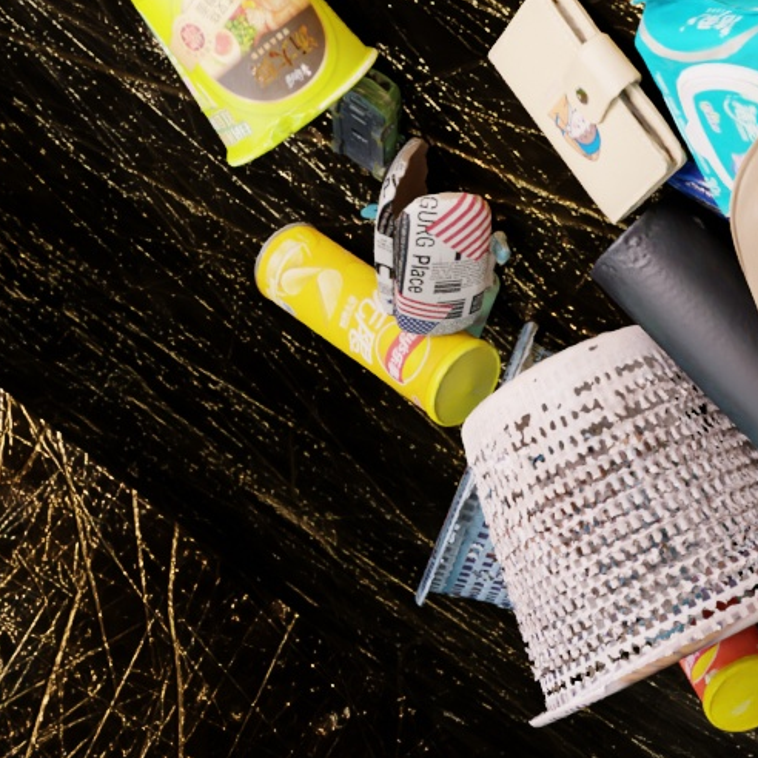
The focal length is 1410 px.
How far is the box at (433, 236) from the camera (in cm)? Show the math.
Opposite edges: (420, 138), (420, 334)
Physical span across the line of sight ~ 13.4 cm
Span in pixels = 334 - 138 = 196 px
Depth = focal length * physical span / span in pixels = 1410 * 13.4 / 196 = 96.4 cm
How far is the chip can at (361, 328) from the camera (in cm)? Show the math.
Opposite edges: (269, 238), (483, 398)
Physical span across the line of sight ~ 20.7 cm
Span in pixels = sqrt((483 - 269)**2 + (398 - 238)**2) = 267 px
Depth = focal length * physical span / span in pixels = 1410 * 20.7 / 267 = 109.3 cm
